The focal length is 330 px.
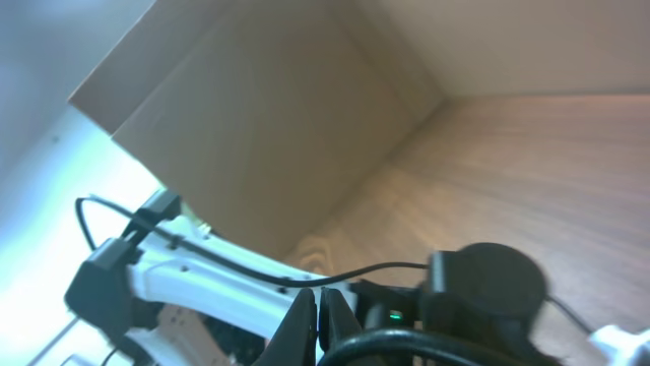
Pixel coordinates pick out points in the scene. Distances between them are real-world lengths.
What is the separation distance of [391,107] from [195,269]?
2.670ft

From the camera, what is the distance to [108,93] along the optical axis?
89.5 cm

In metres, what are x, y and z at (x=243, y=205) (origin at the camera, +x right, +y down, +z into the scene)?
(-0.235, 0.071, 0.985)

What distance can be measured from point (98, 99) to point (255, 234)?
0.577 metres

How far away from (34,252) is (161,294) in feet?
8.239

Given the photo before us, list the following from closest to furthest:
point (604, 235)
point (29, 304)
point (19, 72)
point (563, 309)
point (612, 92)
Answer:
point (563, 309) → point (604, 235) → point (612, 92) → point (19, 72) → point (29, 304)

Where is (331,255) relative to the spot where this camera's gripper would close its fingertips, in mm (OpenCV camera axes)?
(24, 145, 713)

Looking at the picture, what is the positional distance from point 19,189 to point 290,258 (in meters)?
2.023

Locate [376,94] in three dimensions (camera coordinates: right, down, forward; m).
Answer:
(0.157, -0.253, 0.946)

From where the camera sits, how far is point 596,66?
1.701ft

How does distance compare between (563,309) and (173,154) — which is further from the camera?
(173,154)

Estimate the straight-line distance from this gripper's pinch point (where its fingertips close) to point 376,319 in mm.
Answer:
189

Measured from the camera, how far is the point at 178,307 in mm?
341

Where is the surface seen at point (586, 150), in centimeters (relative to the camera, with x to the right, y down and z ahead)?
(38.9, -4.6, 47.9)

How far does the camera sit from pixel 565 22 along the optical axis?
0.506 metres

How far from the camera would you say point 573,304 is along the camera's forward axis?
0.352 m

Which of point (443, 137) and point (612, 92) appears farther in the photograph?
point (443, 137)

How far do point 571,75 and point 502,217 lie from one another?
0.292 m

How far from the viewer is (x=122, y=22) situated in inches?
70.39

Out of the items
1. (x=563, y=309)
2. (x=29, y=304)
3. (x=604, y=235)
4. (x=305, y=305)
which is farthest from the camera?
(x=29, y=304)

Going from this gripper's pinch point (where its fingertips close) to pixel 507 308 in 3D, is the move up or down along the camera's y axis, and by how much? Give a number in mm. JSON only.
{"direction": "down", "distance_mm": 36}

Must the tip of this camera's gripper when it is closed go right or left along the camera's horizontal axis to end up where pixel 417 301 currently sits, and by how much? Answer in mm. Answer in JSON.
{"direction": "right", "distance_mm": 84}

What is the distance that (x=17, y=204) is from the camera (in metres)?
2.004

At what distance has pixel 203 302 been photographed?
26.4cm

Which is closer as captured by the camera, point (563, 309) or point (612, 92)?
point (563, 309)

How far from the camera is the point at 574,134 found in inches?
20.41

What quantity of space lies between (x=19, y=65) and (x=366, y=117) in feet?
6.738
